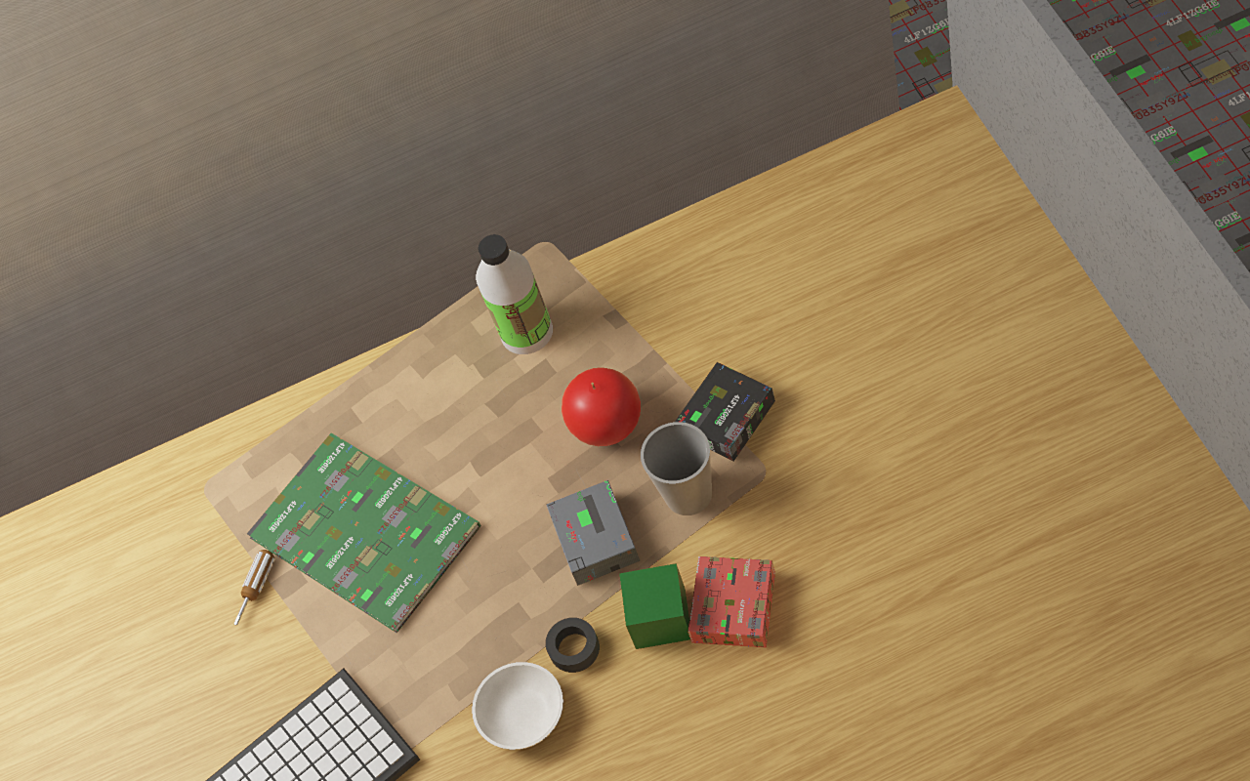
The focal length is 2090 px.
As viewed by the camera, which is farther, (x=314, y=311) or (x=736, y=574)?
(x=314, y=311)

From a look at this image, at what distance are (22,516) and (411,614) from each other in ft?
1.559

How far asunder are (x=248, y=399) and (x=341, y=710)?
0.707m

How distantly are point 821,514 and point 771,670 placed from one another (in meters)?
0.176

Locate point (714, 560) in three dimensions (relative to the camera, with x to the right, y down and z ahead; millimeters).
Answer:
(89, 170, 2088)

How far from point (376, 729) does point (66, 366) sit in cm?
70.6

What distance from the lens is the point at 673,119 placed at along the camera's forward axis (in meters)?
2.590

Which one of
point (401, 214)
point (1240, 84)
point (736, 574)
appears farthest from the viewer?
point (1240, 84)

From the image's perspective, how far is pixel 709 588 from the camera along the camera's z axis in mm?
2074

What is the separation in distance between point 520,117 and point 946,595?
80.3 cm

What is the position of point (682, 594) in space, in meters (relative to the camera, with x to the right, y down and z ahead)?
(0.056, 0.201, 2.062)

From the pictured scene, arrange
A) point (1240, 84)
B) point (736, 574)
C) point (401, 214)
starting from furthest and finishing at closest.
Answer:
1. point (1240, 84)
2. point (401, 214)
3. point (736, 574)

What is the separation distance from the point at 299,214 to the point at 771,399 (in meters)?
0.636

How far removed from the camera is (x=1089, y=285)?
86.93 inches

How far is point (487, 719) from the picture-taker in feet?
6.773

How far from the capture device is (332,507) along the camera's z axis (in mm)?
2219

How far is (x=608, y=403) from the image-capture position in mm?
2152

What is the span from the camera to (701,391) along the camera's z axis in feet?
7.187

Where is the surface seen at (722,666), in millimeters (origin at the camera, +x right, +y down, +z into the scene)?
(96, 272, 2060)

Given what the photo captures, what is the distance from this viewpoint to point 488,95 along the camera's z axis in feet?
7.952

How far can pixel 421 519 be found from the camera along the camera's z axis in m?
2.192

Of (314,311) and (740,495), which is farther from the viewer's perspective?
(314,311)

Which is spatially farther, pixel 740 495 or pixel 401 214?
pixel 401 214
